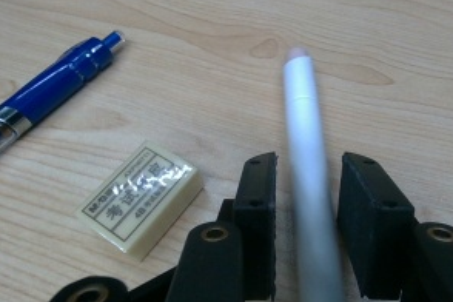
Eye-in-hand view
From the camera's view, which side of the pale eraser at (x=140, y=197) should you push, right or left, to slide it toward the blue pen at (x=31, y=105)? right
The blue pen at (x=31, y=105) is not as close as the pale eraser at (x=140, y=197) to which side edge of the photo, left or right? right
